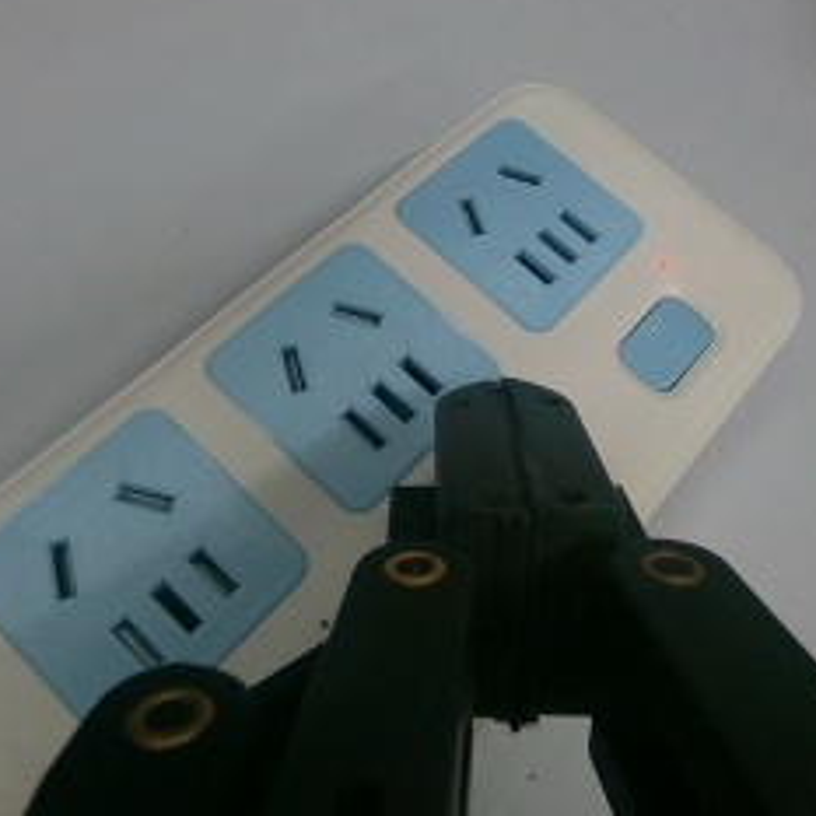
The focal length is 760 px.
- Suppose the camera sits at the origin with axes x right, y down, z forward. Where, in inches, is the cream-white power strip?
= (-0.9, 0.1, 4.4)
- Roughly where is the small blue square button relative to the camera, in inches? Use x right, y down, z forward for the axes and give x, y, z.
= (1.6, -0.3, 5.1)
